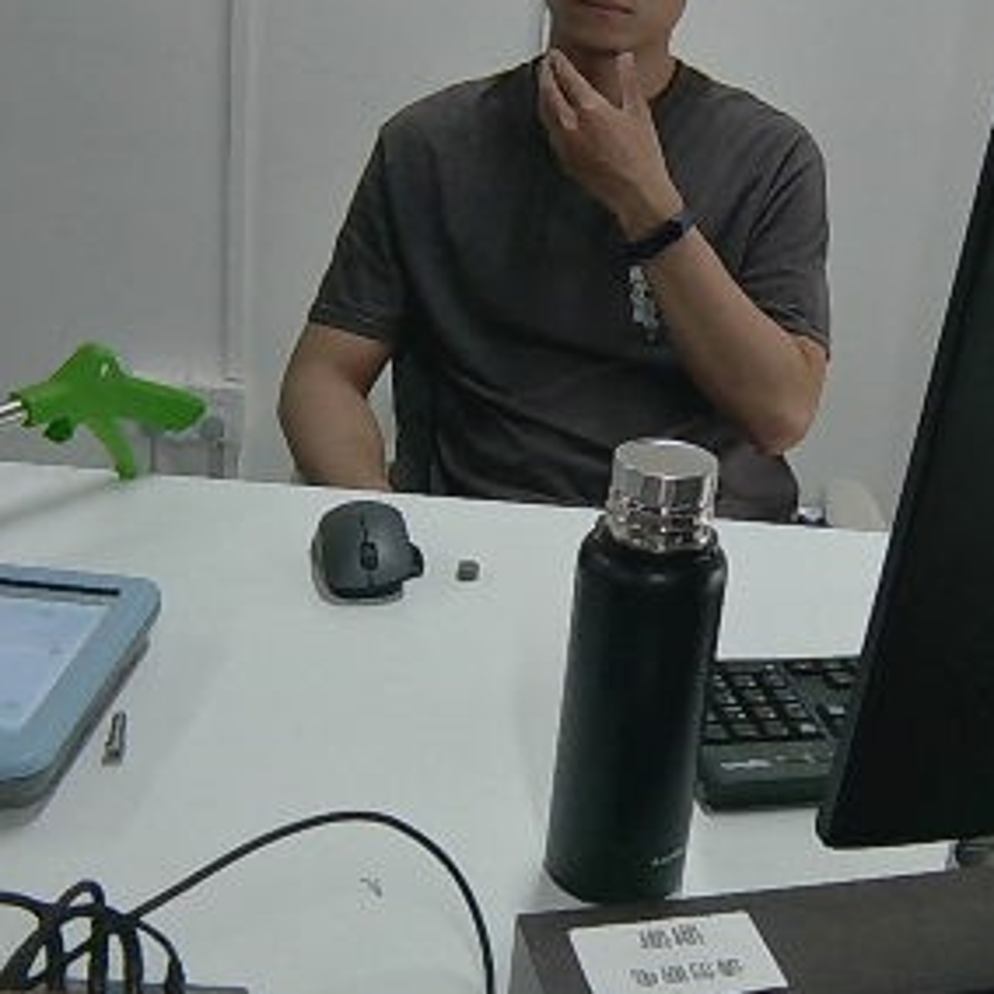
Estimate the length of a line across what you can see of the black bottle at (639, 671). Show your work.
True span ≈ 6.4 cm
Edge pixels: (568, 663), (704, 680)
Apparent span = sqrt((704 - 568)^2 + (680 - 663)^2) = 137 px
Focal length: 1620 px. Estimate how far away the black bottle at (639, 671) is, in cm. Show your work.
Distance = focal length * true span / apparent span = 1620 * 6.4 / 137 = 75.7 cm
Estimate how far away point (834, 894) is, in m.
0.713
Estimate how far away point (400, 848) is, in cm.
81.6
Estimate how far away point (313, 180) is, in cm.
232.8
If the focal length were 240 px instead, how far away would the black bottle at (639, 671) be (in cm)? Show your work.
Distance = focal length * true span / apparent span = 240 * 6.4 / 137 = 11.2 cm
